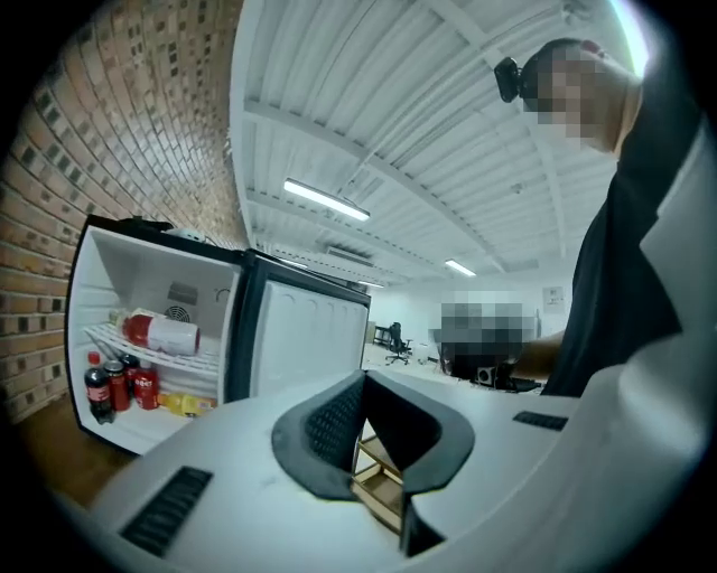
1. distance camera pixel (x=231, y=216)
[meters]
~1.992 meters
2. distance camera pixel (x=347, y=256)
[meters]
~4.519 meters
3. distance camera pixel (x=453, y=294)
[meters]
~4.633 meters
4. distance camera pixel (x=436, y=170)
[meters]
~1.740 meters
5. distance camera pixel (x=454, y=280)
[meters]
~4.768 meters
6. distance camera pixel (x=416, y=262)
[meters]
~4.394 meters
